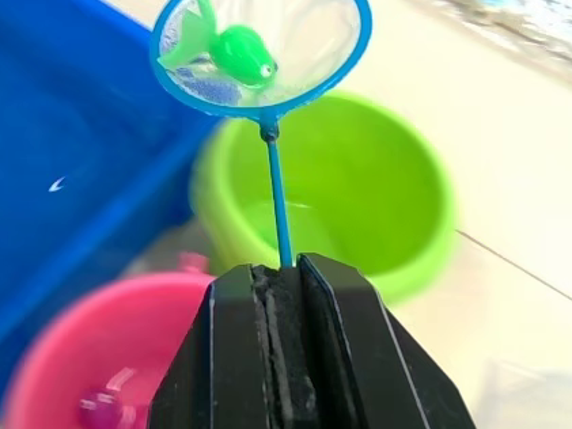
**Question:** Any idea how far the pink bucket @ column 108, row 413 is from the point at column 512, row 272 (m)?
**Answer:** approx 0.262 m

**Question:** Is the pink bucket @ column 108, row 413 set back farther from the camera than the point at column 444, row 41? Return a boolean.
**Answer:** False

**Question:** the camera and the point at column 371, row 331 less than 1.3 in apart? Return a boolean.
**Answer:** False

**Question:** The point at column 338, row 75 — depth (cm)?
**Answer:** Looks like 18.1 cm.

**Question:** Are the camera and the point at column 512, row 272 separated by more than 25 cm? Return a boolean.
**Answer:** True

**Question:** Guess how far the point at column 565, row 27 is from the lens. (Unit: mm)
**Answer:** Estimated at 511 mm.

